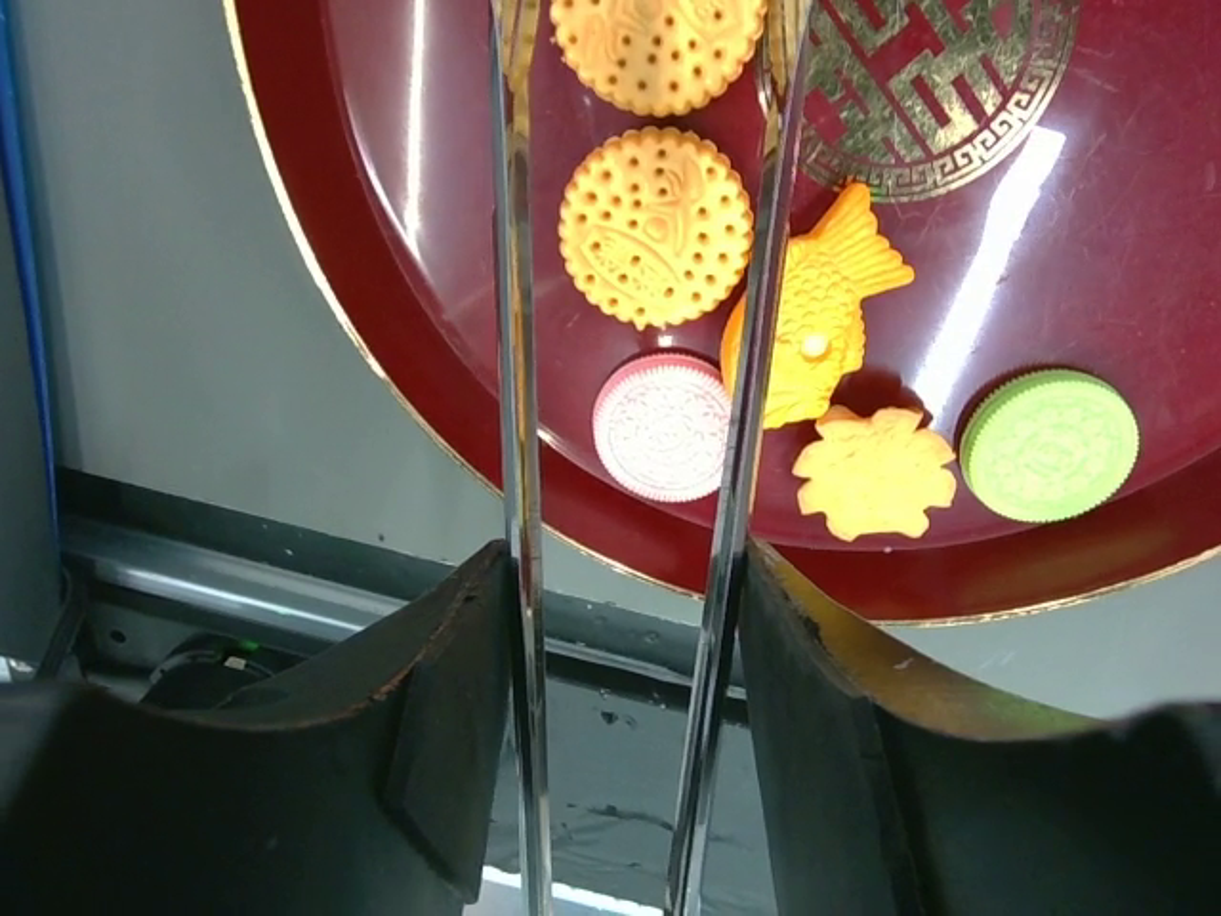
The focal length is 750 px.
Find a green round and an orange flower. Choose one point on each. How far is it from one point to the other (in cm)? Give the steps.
Green round: at (1050, 445), depth ≈ 20.0 cm
Orange flower: at (874, 472), depth ≈ 20.5 cm
Offset in the image plane ≈ 4.7 cm
Depth offset = 20.5 − 20.0 = 0.5 cm
Straight-line distance = √(offset in the image plane² + depth offset²) = √(4.7² + 0.5²) = 4.7 cm
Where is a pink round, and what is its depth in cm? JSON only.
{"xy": [662, 424], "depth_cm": 21.3}
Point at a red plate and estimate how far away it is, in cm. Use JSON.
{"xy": [382, 287], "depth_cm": 20.0}
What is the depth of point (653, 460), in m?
0.219
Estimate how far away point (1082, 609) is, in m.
0.237
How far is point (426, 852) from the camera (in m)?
0.082
